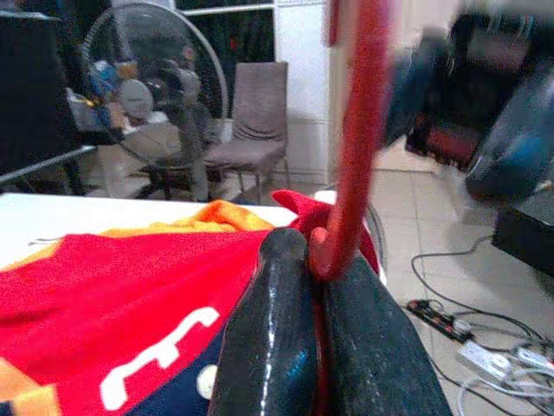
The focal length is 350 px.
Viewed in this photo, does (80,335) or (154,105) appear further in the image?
(154,105)

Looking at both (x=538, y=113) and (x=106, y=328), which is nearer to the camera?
(x=538, y=113)

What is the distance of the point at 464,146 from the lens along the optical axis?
6.01 inches

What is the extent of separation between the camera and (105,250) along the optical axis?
340mm

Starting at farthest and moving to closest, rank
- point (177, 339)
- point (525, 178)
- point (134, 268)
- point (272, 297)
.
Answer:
point (134, 268) → point (177, 339) → point (525, 178) → point (272, 297)

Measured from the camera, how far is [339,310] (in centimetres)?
6.3

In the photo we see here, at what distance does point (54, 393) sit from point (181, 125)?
91.3 centimetres

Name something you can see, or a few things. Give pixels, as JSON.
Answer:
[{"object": "grey chair", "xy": [251, 113]}]

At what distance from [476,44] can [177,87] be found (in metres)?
0.952

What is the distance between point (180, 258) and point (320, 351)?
234 mm

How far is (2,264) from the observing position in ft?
1.604

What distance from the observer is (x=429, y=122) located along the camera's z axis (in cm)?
15.7

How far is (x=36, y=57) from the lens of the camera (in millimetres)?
897

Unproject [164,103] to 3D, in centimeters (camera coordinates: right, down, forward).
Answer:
(-32.1, -29.1, 97.5)

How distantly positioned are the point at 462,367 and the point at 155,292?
3.927 feet

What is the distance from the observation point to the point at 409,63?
14.4 centimetres

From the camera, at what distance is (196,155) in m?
1.054

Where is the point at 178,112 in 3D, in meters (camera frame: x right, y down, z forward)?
(-0.290, -0.276, 1.011)
